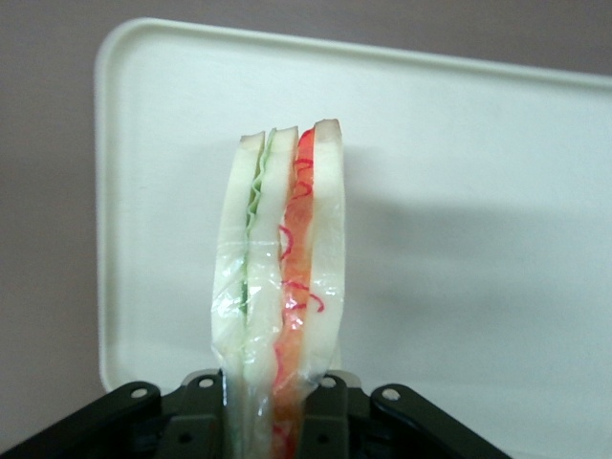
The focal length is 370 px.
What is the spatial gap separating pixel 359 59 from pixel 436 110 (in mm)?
53

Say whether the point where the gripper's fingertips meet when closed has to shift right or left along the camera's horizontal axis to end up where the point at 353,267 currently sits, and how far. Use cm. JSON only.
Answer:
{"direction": "right", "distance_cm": 4.1}

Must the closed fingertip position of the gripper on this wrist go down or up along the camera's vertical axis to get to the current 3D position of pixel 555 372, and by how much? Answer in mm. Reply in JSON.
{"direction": "down", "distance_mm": 40}

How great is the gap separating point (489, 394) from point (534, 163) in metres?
0.157

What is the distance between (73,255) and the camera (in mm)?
259

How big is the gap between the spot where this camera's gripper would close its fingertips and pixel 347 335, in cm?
9.8

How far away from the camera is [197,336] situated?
0.263m

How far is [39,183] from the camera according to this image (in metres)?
0.248

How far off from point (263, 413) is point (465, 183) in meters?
0.177

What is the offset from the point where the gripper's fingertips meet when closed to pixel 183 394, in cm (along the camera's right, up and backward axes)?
(-2.7, 0.3, 5.0)

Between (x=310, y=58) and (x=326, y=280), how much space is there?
150 mm

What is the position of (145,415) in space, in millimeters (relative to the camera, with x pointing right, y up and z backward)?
(-46, -51, -104)

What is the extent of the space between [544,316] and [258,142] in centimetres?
21.3

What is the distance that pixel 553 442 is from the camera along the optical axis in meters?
0.259

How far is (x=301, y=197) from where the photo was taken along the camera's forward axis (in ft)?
0.424

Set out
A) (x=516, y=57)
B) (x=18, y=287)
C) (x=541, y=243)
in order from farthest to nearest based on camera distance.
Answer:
1. (x=18, y=287)
2. (x=541, y=243)
3. (x=516, y=57)

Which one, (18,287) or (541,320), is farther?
(18,287)

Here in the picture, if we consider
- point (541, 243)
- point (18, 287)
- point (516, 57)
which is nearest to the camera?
point (516, 57)

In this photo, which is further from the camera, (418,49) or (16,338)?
(16,338)

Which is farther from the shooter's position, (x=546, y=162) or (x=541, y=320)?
(x=541, y=320)

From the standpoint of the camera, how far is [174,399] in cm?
11.5

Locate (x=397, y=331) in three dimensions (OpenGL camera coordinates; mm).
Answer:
(60, -65, -249)

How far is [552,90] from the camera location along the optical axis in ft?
0.671

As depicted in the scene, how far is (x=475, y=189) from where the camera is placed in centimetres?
22.1

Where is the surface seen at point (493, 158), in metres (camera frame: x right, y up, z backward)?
(0.108, 0.045, -0.216)

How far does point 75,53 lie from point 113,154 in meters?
0.063

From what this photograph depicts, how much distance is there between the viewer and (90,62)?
0.741 ft
